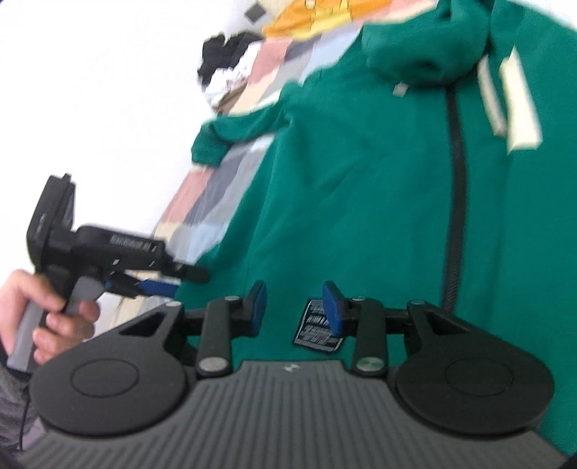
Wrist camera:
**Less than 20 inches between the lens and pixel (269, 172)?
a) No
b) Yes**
b

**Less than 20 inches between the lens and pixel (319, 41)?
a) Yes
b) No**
b

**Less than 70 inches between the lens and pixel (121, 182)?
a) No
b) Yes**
b

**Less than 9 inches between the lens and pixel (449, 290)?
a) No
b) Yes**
b

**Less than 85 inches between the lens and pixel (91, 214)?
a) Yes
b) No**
a

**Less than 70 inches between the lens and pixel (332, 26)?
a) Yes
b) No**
a

